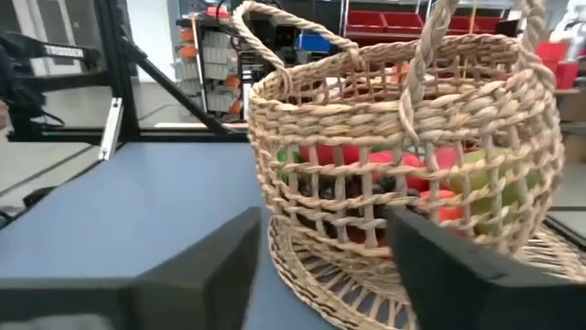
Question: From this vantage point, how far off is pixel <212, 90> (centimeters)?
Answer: around 286.4cm

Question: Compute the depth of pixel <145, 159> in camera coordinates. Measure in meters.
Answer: around 0.609m

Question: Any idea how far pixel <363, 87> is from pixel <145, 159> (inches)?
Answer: around 18.0in

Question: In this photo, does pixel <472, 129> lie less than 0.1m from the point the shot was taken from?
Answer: no

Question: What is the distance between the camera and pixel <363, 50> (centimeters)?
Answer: around 39.5cm

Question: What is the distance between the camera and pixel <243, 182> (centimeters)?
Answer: around 52.7cm

